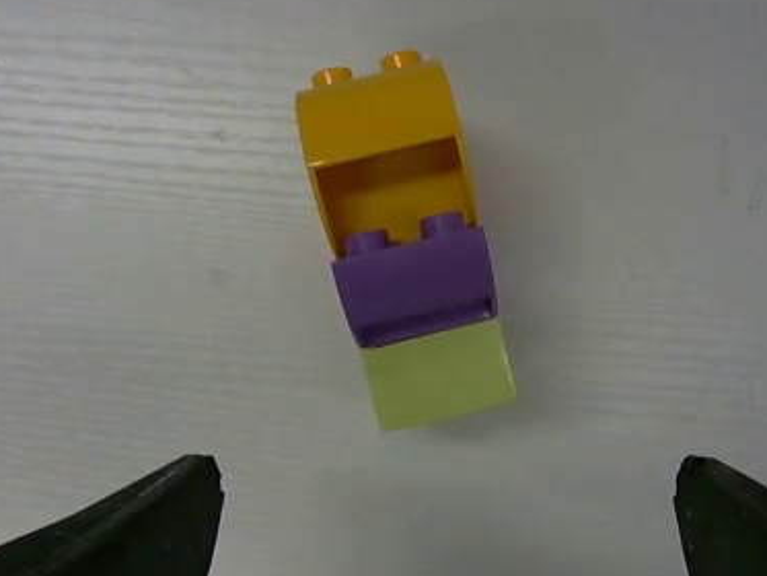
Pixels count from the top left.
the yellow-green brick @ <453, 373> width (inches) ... 0.7
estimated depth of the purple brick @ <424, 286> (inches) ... 6.5
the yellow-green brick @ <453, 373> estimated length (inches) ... 1.2
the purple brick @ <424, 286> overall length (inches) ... 1.2
